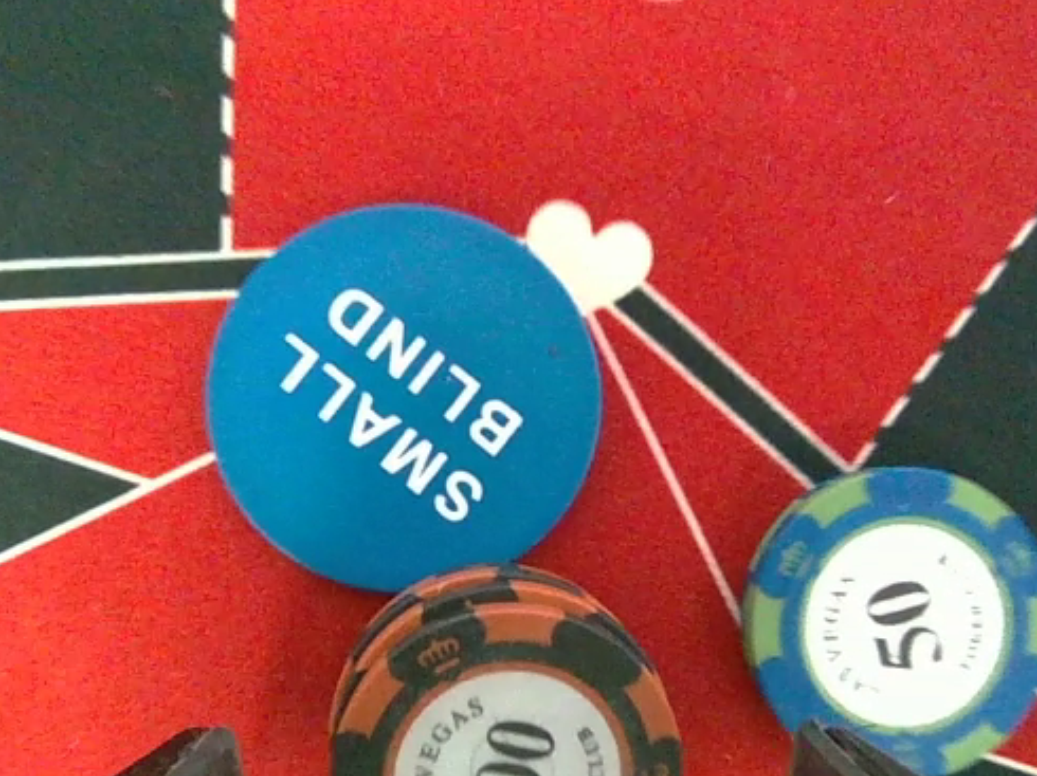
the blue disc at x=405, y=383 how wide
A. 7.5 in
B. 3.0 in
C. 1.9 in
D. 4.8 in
C
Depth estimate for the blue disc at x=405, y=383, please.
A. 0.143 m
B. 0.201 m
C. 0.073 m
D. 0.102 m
D
